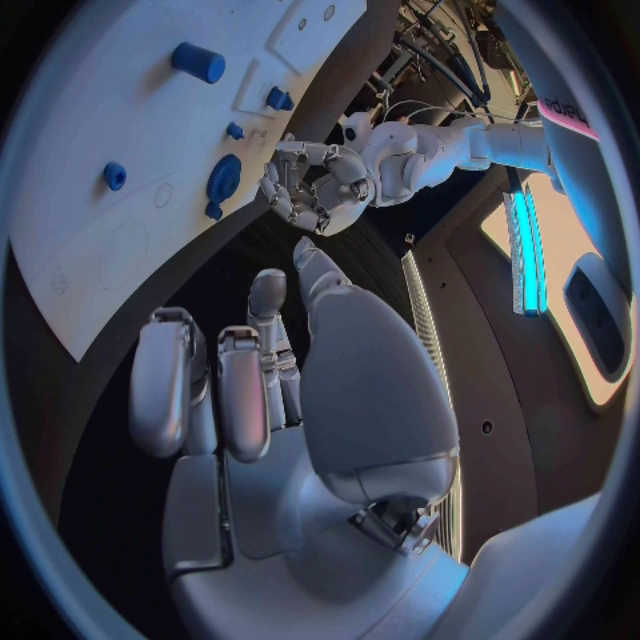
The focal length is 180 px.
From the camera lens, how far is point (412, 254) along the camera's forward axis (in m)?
2.683

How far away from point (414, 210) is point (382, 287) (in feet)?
5.029

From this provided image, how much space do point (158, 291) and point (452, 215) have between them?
3.369 meters

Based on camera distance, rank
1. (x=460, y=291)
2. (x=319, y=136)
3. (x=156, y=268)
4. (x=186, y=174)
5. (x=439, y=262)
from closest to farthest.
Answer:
1. (x=186, y=174)
2. (x=156, y=268)
3. (x=319, y=136)
4. (x=460, y=291)
5. (x=439, y=262)

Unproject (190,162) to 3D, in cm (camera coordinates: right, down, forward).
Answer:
(-13.0, -13.1, 13.2)

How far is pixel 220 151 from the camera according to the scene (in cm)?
16.5

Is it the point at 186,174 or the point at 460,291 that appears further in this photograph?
the point at 460,291

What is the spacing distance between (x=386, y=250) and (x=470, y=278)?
1276 millimetres

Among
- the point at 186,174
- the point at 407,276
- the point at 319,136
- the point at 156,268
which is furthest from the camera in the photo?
the point at 407,276

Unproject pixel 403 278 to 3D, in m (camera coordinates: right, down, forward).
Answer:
(1.356, -0.509, 2.539)

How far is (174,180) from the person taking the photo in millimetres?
127

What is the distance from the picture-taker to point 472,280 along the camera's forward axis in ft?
4.982

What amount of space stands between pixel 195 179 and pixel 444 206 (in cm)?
338.5

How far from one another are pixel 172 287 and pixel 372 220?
294.9 centimetres

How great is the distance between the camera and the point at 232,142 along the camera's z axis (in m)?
0.173

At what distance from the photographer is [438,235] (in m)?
2.318

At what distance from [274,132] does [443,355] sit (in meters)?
1.945

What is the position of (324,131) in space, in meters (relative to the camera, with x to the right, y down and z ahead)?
(0.032, -0.501, 0.473)

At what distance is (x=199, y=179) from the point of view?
0.164 meters

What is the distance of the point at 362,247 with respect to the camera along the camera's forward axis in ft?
6.558

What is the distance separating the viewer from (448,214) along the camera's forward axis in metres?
2.266

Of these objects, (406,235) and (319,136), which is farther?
(406,235)

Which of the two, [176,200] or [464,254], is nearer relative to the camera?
[176,200]
